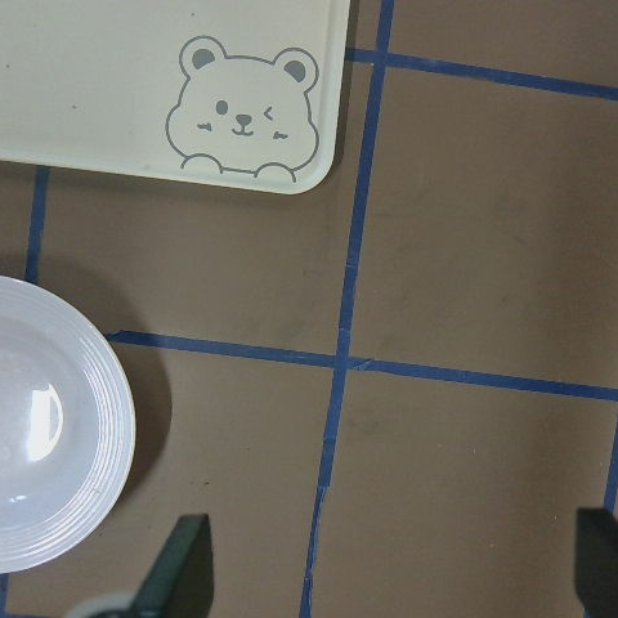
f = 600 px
| lateral correction for the white round plate at 31,404 | Left. |
| the white round plate at 31,404 offset from fingertips along pointing direction | 30.2cm. |
